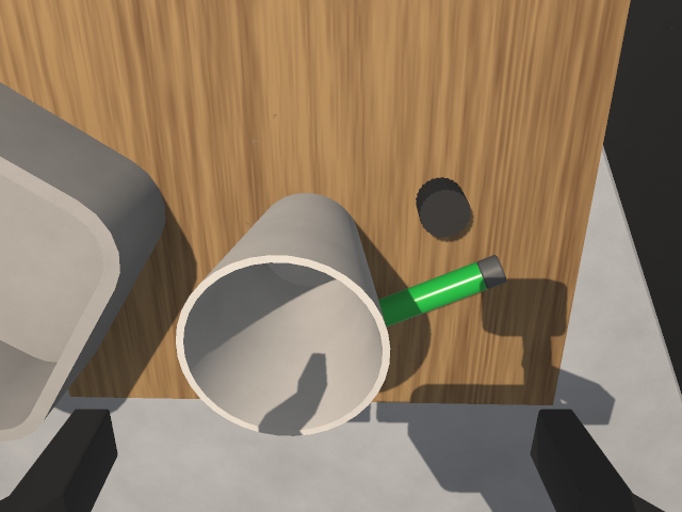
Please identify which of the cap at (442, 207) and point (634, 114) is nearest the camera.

cap at (442, 207)

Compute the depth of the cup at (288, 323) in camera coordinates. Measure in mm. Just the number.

298

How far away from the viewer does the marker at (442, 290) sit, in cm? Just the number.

31.4

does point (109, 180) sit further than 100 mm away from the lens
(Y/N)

Y

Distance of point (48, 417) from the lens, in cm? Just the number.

38.5

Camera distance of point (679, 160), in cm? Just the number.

115.7

